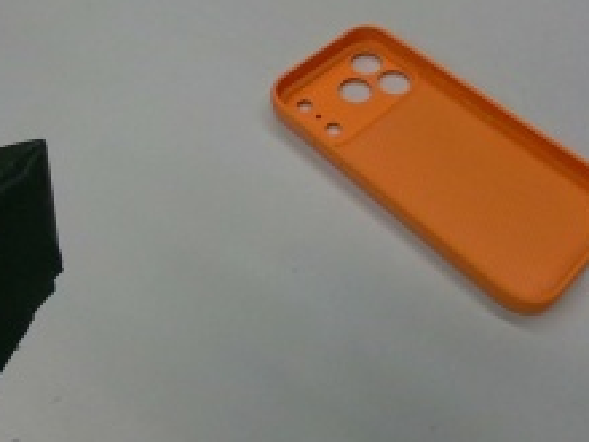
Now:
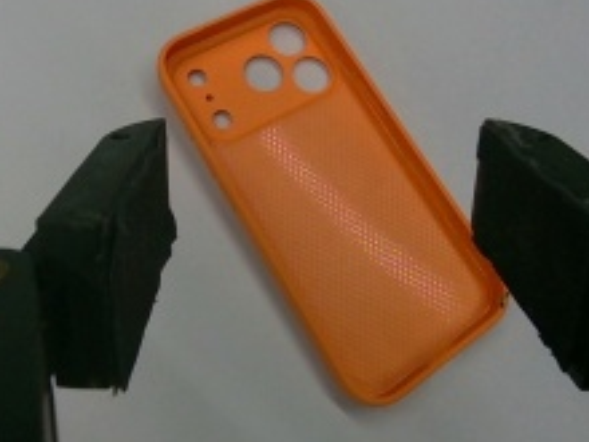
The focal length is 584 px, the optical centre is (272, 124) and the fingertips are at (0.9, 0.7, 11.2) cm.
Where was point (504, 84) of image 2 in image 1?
[559, 51]
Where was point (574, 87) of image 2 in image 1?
out of view
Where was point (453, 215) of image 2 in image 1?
[561, 154]
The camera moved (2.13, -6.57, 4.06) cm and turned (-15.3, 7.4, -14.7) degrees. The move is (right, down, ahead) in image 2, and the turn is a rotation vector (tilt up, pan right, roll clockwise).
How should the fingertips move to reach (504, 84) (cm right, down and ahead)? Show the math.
In image 1: (559, 51)
Lens distortion: small
Corrected for the turn = (559, 51) rotated by (15.3, -7.4, 14.7) degrees = (512, -38)
Shift in y = -38 - 84 = -122 px
Pixels from centre = -38 - 124 = -162 px
Depth = (focal length * move down - pixels from centre * move ahead) / shift = (584 * (-6.57) - (-162) * 4.06) / (-122) = (-3836.88 - (-657.72)) / (-122) = -3179.16 / (-122) = 26.1 cm
Right of the camera = (x - centre x) * depth / focal length = (504 - 272) * 26.1 / 584 = 10.4 cm
Down from the camera = (y - centre y) * depth / focal length = (84 - 124) * 26.1 / 584 = -1.8 cm
From the fingertips = (right, down, depth) - fingertips = (10.4, -1.8, 26.1) - (0.9, 0.7, 11.2) = (9.5, -2.5, 14.9) cm
Would the fingertips close on that exact spot? no
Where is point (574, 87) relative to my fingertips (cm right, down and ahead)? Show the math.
In image 1: out of view, so can't triangulate
Depth by eye ≈ 27.0 cm
Right of the camera = (x - centre x) * depth / focal length = (574 - 272) * 27.0 / 584 = 14.0 cm
Down from the camera = (y - centre y) * depth / focal length = (87 - 124) * 27.0 / 584 = -1.7 cm
From the fingertips = (right, down, depth) - fingertips = (14.0, -1.7, 27.0) - (0.9, 0.7, 11.2) = (13.1, -2.4, 15.8) cm
Would the fingertips close on that exact spot? no
